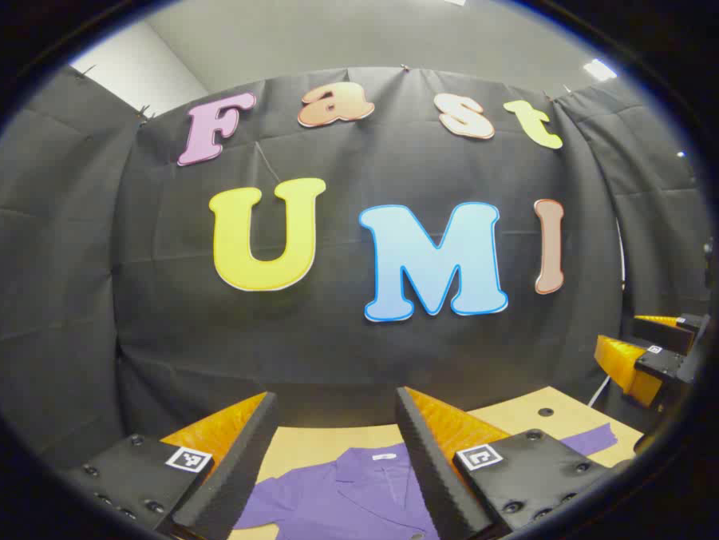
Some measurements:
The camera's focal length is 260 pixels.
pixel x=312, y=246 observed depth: 67.4 centimeters
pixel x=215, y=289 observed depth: 64.2 centimeters
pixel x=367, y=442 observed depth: 57.3 centimeters
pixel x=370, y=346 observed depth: 66.2 centimeters
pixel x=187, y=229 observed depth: 65.6 centimeters
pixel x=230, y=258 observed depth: 65.0 centimeters
